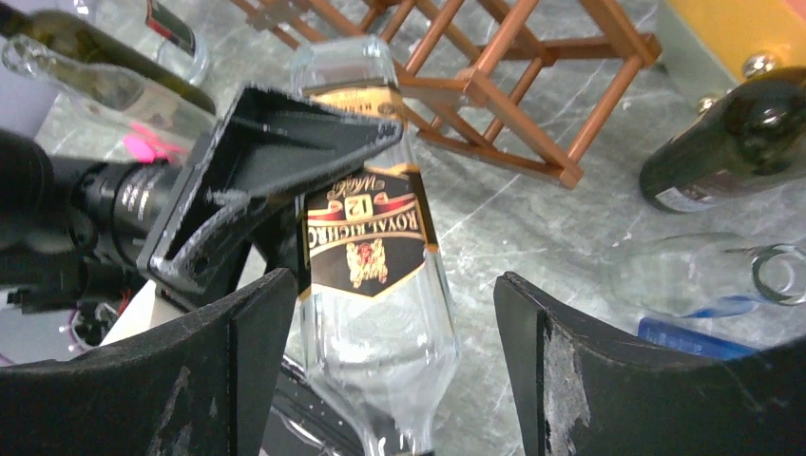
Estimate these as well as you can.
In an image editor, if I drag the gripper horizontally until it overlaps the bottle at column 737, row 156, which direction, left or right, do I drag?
Right
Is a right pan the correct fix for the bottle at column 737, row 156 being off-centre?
Yes
